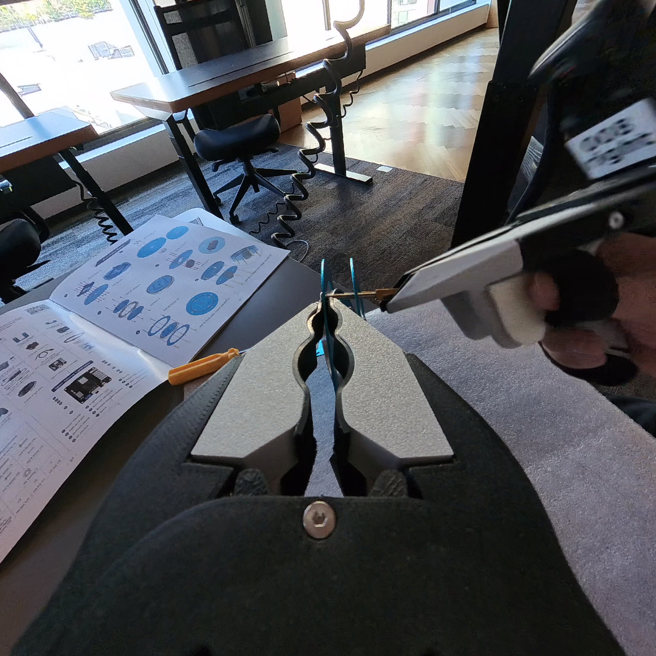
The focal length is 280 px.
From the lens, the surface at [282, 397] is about 80mm away.
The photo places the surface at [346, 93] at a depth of 3527mm.
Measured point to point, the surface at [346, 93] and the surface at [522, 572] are 4632mm apart.
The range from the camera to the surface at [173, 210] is 2202mm.
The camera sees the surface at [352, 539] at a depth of 48mm.
